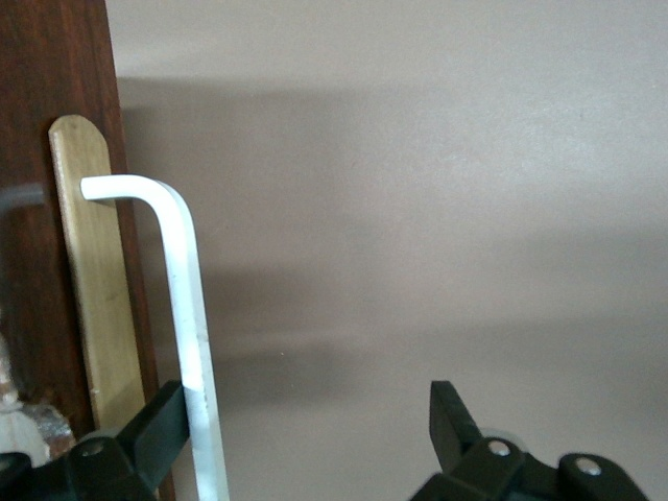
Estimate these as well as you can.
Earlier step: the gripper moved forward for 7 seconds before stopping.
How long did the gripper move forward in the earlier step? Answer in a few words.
7 seconds
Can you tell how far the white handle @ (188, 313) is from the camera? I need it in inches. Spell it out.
five inches
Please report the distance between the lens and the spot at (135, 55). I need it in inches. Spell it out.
eleven inches
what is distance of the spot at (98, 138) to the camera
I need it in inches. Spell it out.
six inches
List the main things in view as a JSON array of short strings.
["white bent handle", "light wooden strip", "dark brown wooden panel", "black gripper fingers", "plain pale wall or surface"]
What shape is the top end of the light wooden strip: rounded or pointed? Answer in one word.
Rounded
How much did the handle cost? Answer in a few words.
Can't tell from the photo.
